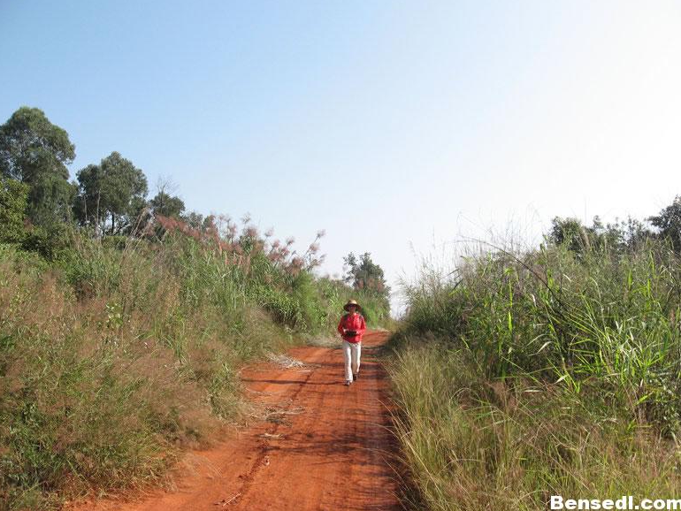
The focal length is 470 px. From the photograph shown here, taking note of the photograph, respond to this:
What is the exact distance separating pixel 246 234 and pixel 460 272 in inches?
346

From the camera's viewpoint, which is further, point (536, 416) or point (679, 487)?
point (536, 416)

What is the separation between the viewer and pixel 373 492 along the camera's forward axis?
4322mm

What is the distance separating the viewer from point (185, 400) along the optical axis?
5.18 metres

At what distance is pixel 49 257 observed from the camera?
556 inches

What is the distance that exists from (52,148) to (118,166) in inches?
172

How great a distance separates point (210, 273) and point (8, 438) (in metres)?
7.06

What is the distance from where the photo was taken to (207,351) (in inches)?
272

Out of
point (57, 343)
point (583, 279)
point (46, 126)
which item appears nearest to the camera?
point (57, 343)

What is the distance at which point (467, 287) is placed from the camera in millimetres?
8658

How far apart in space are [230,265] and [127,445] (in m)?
7.93

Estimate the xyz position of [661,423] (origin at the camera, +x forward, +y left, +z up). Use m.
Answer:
(4.37, -2.98, -1.56)

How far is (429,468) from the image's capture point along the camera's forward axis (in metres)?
4.30

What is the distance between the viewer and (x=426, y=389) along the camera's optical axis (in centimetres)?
617

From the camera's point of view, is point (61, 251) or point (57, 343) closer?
point (57, 343)

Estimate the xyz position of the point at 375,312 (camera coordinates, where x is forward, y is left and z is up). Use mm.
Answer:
(26868, -1998, -3270)

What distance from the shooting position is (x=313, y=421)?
6.55 meters

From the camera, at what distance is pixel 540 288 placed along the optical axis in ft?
20.7

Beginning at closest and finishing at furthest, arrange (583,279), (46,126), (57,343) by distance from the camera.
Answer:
1. (57,343)
2. (583,279)
3. (46,126)

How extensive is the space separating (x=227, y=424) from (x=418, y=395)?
2.53 metres

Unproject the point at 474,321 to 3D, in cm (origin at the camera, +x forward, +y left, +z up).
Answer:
(767, -219, -108)

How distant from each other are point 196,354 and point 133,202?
91.3ft
